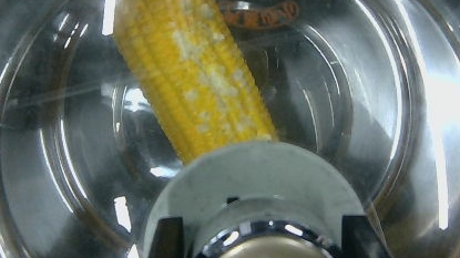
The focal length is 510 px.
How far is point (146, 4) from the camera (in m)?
0.224
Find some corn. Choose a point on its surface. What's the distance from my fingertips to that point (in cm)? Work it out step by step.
Where the fingertips would meet: at (263, 247), depth: about 16.0 cm
Corn: at (173, 39), depth: about 22.7 cm
Ahead = object depth - fingertip depth = 22.7 - 16.0 = 6.7 cm
Right of the fingertips: about -3.5 cm
Down from the fingertips: about -6.7 cm
Total distance = sqrt(ahead^2 + right^2 + down^2) = sqrt(6.7^2 + (-3.5)^2 + (-6.7)^2) = 10.1 cm
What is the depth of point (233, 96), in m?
0.236
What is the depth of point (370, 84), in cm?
26.9
